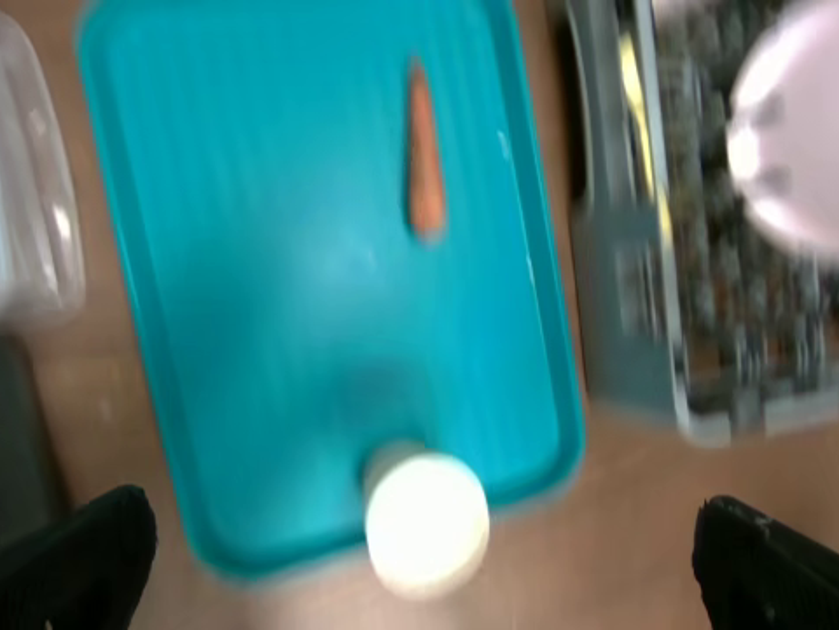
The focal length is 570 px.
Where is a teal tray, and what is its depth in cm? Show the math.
Pixel: (341, 340)
Endpoints: (132, 299), (548, 213)
Apparent size = √((548 − 132)² + (299 − 213)²) = 425 px
True size ≈ 30.1 cm
Distance from the camera = focal length × true size ÷ apparent size = 570 × 30.1 ÷ 425 = 40.4 cm
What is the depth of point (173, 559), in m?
0.39
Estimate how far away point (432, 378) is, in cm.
43.1
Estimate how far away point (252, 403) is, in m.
0.40
